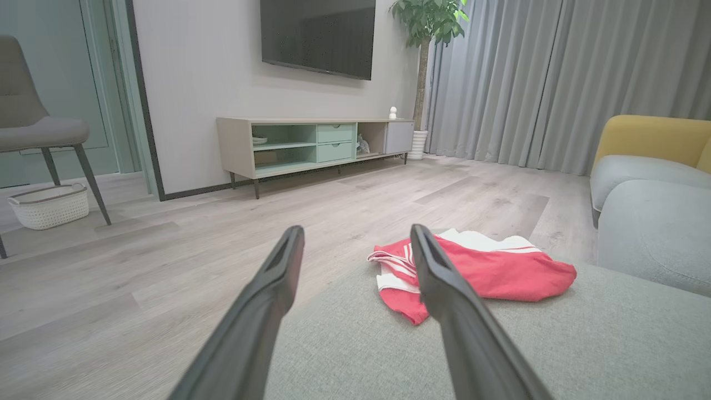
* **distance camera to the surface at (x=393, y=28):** 115 inches.
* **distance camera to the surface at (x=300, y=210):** 66 inches.
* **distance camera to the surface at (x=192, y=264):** 42 inches.
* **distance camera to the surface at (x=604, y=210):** 50 inches.
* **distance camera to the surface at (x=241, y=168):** 70 inches.
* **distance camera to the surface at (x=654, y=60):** 95 inches.
